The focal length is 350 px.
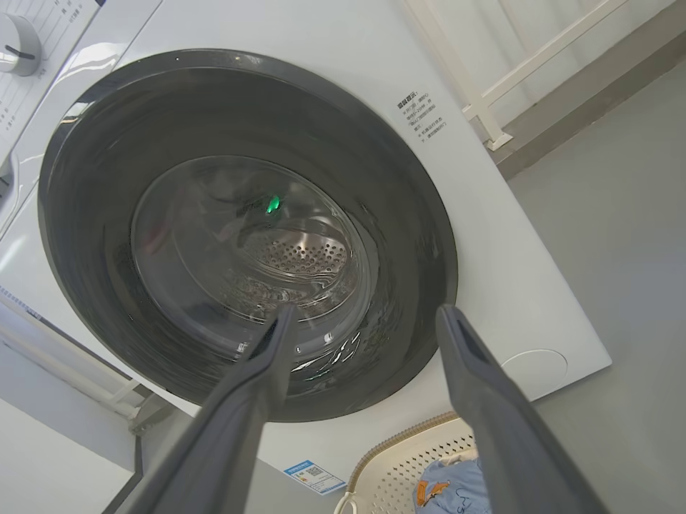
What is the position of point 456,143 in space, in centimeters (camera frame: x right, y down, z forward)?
(11.2, -11.1, 33.8)

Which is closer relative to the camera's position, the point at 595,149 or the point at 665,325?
the point at 665,325

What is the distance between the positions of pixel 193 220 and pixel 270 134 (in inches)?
6.89

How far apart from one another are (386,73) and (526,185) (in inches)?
32.51

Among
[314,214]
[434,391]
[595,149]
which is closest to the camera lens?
[314,214]

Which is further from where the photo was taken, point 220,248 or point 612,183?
point 612,183

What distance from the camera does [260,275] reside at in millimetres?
482

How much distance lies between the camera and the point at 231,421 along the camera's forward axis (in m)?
0.067

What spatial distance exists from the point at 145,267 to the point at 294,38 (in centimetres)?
32.0

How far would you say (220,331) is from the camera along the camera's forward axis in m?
0.492

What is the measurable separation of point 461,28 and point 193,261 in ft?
3.446

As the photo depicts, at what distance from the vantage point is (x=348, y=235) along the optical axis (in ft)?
1.332

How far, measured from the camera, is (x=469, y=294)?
0.421 meters

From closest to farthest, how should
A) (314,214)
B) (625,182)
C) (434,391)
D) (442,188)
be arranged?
(442,188)
(314,214)
(434,391)
(625,182)

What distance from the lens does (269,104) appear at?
0.294 m

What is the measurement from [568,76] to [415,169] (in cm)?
118.6

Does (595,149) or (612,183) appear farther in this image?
(595,149)

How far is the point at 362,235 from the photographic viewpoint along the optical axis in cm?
37.1

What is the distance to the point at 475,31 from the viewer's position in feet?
3.367

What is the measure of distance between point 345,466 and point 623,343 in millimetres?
490

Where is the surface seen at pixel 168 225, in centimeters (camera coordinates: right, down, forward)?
(-20.9, -3.8, 42.7)

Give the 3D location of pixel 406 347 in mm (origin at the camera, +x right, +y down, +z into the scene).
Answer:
(76, 106, 411)

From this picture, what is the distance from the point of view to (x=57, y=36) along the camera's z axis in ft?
1.031
